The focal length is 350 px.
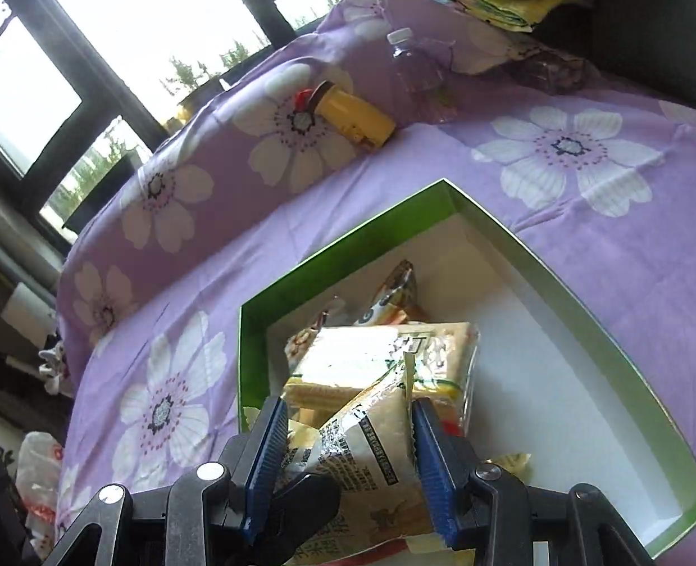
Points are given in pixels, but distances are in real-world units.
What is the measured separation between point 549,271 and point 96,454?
599 millimetres

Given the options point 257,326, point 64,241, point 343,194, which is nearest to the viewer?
point 257,326

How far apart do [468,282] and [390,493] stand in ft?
0.676

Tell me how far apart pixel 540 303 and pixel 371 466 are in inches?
7.41

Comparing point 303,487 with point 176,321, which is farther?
point 176,321

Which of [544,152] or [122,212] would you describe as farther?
[122,212]

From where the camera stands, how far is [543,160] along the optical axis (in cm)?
33.4

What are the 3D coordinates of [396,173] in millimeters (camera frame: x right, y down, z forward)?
(63, -144, 437)

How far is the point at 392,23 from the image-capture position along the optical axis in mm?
466

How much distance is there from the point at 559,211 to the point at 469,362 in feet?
0.663

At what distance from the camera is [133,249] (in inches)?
24.14

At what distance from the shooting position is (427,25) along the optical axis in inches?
17.29

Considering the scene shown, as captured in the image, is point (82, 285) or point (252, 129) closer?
point (252, 129)

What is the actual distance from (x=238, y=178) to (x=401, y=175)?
306mm

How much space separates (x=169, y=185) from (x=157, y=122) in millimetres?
735

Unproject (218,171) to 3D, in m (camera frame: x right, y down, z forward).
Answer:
(-0.233, -0.205, 0.575)

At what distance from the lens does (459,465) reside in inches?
3.04

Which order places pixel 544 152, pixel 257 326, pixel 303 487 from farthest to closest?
pixel 544 152 → pixel 257 326 → pixel 303 487

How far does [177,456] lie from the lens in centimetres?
30.7

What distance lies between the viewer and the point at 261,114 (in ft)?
1.796

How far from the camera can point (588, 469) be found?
0.454 feet

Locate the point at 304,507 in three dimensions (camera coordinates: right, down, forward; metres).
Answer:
(-0.013, 0.067, 0.088)

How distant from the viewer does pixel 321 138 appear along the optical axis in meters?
0.566
